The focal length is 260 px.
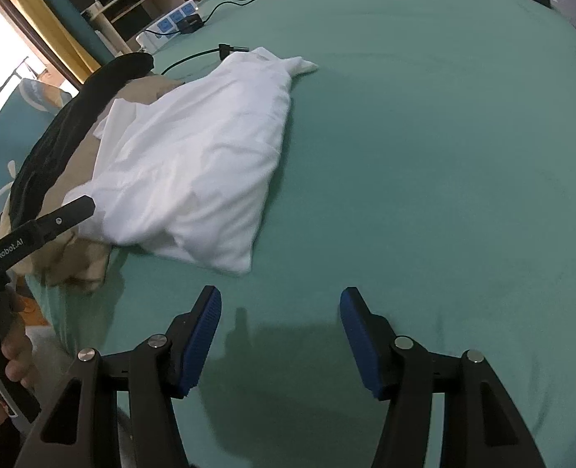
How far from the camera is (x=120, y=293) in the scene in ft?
0.638

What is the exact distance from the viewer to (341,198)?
173mm

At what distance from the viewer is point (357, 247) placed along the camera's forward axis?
0.158 m

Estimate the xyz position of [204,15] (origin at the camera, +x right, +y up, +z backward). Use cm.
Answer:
(-22.2, 59.2, -47.4)

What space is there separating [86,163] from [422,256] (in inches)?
13.30

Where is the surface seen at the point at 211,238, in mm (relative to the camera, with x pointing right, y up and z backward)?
(-50, -3, -160)

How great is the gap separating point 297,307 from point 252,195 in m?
0.078

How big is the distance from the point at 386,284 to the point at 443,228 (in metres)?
0.054

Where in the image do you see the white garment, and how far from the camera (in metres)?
(196, 165), 0.159 metres

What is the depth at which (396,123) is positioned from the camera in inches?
7.25

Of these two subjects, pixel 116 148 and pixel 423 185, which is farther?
pixel 116 148

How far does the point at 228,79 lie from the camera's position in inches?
7.12

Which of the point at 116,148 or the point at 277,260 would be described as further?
the point at 116,148

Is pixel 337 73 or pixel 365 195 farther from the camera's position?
pixel 337 73

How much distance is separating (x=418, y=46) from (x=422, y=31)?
0.194 feet

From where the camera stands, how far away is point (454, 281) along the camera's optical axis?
13.3cm

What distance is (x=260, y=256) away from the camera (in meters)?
0.174

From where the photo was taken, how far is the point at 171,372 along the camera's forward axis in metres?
0.065
